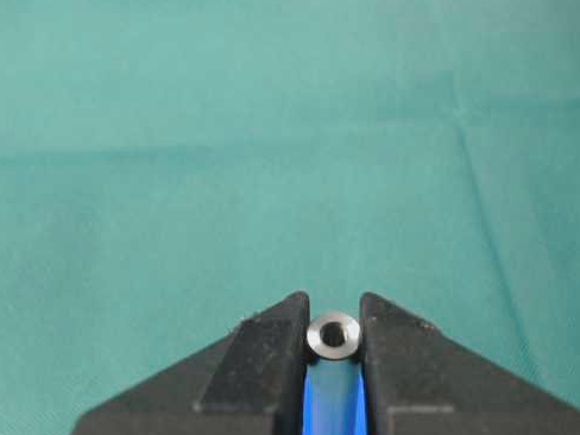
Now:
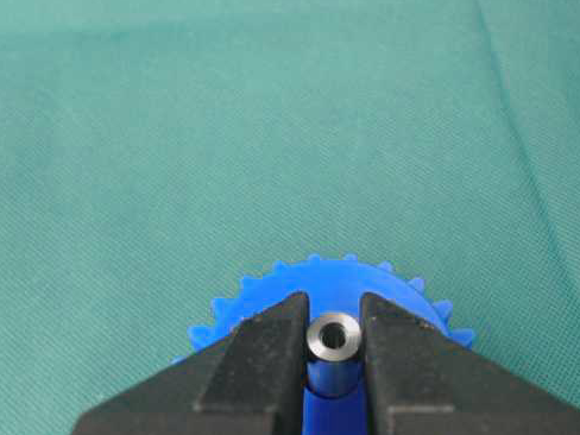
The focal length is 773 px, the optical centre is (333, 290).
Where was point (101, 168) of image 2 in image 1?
[137, 272]
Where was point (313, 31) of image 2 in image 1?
[319, 153]
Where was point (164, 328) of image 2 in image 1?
hidden
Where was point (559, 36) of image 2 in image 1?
[530, 159]
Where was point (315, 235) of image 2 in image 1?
hidden
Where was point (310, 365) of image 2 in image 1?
moved
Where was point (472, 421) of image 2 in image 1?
on the gripper
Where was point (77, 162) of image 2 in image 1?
[117, 267]
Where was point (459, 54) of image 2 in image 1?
[444, 174]
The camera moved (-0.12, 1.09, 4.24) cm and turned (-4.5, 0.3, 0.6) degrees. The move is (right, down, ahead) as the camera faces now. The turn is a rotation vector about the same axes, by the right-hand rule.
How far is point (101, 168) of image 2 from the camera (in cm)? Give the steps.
Same point in image 1: (137, 272)
Lens distortion: small
With the camera's turn undone = (137, 272) rotated by (4.5, -0.3, -0.6) degrees = (131, 213)
Disparity in y = 213 - 168 = 45 px
Pixels from centre = 213 - 290 = -77 px
Depth = (focal length * move down - pixels from centre * move ahead) / disparity = (773 * 1.09 - (-77) * 4.24) / 45 = (842.57 - (-326.48)) / 45 = 1169.05 / 45 = 26.0 cm
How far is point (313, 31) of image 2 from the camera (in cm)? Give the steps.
Same point in image 1: (319, 153)
Lens distortion: small
With the camera's turn undone = (319, 153) rotated by (4.5, -0.3, -0.6) degrees = (313, 90)
Disparity in y = 90 - 31 = 59 px
Pixels from centre = 90 - 290 = -200 px
Depth = (focal length * move down - pixels from centre * move ahead) / disparity = (773 * 1.09 - (-200) * 4.24) / 59 = (842.57 - (-848)) / 59 = 1690.57 / 59 = 28.7 cm
